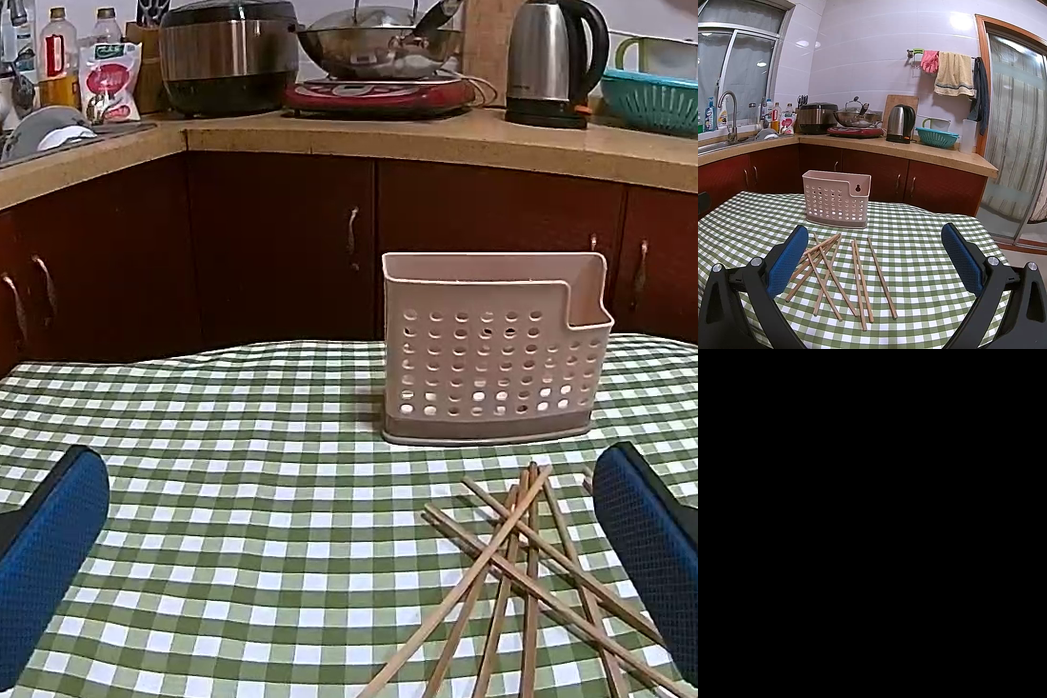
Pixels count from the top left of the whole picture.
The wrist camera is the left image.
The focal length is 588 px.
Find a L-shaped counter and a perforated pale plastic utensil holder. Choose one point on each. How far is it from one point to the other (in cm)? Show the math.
L-shaped counter: at (448, 145), depth ≈ 79.9 cm
Perforated pale plastic utensil holder: at (493, 361), depth ≈ 43.9 cm
Offset in the image plane ≈ 25.7 cm
Depth offset = 79.9 - 43.9 = 36.0 cm
Total distance = √(offset in the image plane² + depth offset²) = √(25.7² + 36.0²) = 44.2 cm
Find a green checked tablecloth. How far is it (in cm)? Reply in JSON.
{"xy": [239, 492], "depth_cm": 41.7}
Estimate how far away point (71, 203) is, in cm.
76.1
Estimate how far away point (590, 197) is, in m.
0.754
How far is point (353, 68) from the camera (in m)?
1.016
